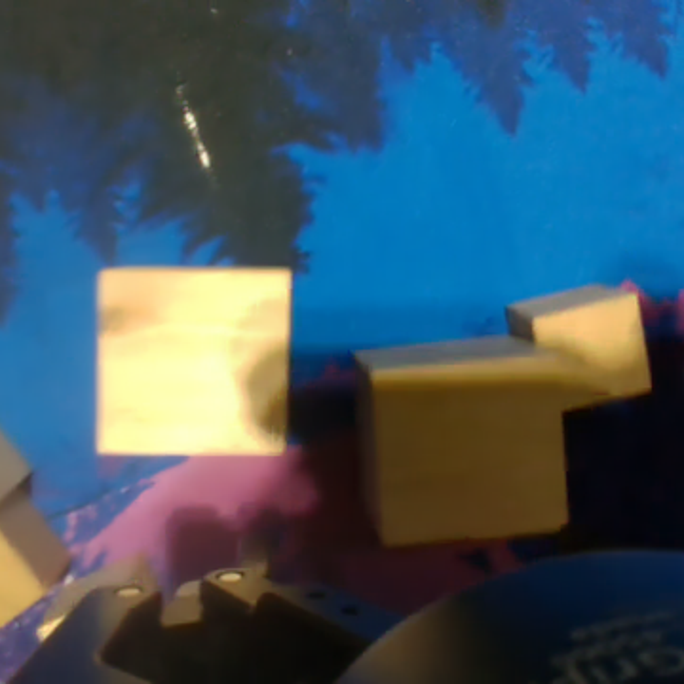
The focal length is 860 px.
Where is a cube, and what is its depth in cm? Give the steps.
Position in the image: (194, 322)
Edge pixels: (97, 361), (287, 361)
Span in pixels = 287 - 97 = 190 px
True span: about 5.0 cm
Depth = focal length * true span / span in pixels = 860 * 5.0 / 190 = 22.6 cm
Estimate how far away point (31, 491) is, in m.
0.28
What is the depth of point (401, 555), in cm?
28.3
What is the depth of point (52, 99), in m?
0.27
